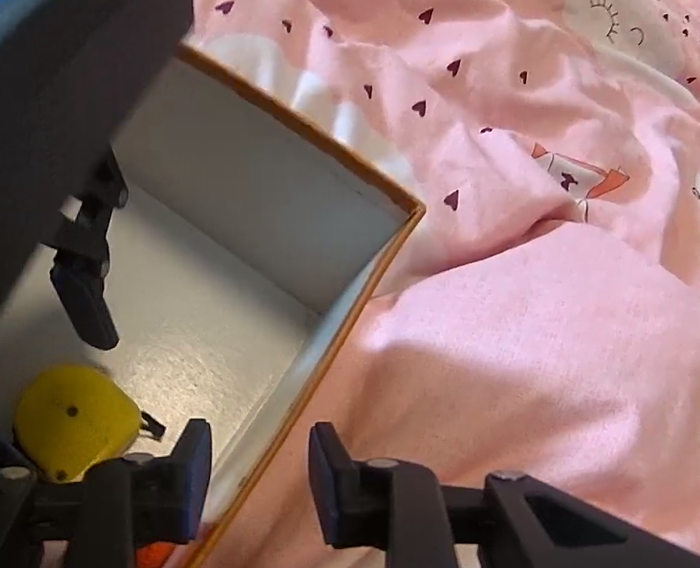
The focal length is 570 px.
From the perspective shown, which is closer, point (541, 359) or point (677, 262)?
point (541, 359)

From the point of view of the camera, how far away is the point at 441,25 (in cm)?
43.7

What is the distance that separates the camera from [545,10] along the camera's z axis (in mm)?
547

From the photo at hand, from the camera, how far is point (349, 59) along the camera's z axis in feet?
1.21

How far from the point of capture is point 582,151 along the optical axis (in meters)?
0.44

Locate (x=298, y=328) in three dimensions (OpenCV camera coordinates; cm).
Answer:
(-2.7, 2.3, 30.2)

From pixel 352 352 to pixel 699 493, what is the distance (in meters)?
0.21

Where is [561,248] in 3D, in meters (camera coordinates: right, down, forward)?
(0.130, -0.022, 0.338)

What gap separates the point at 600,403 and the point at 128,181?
27.0cm

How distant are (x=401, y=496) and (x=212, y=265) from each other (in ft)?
0.75

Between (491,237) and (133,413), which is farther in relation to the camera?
(491,237)

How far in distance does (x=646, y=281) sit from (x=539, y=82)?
0.21 meters

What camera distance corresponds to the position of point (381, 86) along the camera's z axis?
1.239 feet

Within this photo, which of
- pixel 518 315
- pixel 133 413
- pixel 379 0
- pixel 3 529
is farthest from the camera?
pixel 379 0

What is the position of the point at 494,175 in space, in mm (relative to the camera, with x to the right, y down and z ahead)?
(95, -70, 366)

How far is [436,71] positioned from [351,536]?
386mm

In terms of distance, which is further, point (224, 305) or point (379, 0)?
point (379, 0)

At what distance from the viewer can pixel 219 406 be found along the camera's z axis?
270 mm

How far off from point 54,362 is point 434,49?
1.160ft

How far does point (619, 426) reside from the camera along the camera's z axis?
0.24 meters

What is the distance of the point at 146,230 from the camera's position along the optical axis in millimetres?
294

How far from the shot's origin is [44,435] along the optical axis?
0.705 feet

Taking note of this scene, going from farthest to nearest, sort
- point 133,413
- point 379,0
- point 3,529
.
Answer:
point 379,0
point 133,413
point 3,529
